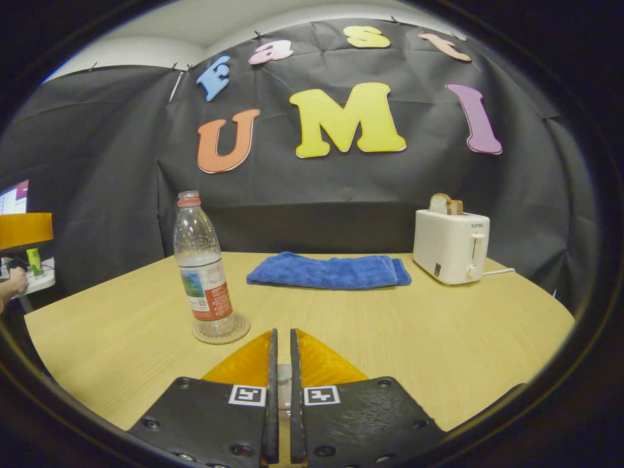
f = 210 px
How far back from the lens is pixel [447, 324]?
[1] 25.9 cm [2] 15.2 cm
1
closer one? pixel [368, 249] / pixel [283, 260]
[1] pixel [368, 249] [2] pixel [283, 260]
2
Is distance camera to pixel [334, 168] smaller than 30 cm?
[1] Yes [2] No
2
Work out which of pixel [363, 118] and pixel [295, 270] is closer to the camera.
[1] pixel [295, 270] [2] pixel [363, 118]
1
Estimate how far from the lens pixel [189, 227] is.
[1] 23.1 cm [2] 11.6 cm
1
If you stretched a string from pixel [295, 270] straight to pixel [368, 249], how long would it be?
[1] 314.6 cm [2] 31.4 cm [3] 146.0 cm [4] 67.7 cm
2
